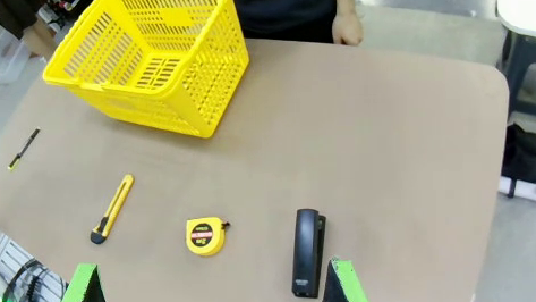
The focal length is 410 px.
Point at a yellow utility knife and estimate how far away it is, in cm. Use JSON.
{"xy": [102, 231], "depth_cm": 72.9}
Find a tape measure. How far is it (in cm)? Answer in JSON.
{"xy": [205, 232], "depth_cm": 62.5}
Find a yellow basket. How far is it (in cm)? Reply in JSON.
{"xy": [155, 55], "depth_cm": 92.9}
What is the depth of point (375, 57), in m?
0.674
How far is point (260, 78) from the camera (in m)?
0.764
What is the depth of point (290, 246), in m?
0.575
